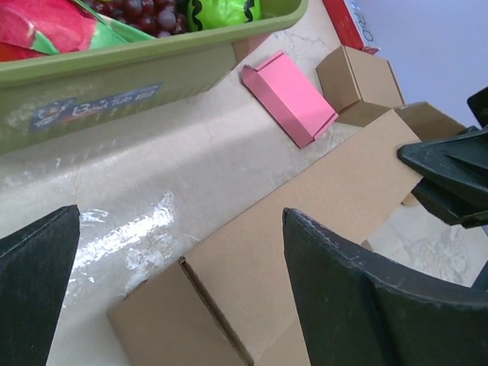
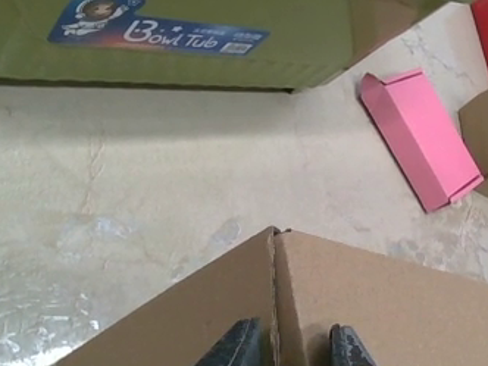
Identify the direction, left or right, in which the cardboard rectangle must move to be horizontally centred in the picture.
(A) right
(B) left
(B) left
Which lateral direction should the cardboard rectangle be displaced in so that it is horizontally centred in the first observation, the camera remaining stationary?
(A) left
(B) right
(A) left
